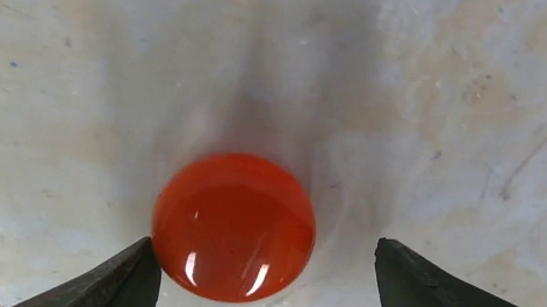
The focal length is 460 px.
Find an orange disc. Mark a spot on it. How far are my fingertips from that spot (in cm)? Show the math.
Where the fingertips would meet: pixel (271, 246), depth ≈ 14.9 cm
Orange disc: pixel (234, 228), depth ≈ 13.0 cm
Forward = object depth − fingertip depth = 13.0 − 14.9 = -1.9 cm
Right of the fingertips ≈ -1.0 cm
Down from the fingertips ≈ -0.8 cm
Straight-line distance = √(forward² + right² + down²) = √((-1.9)² + (-1.0)² + (-0.8)²) = 2.3 cm
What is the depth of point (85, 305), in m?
0.091
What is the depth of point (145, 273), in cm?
13.4
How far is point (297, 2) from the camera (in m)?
0.119
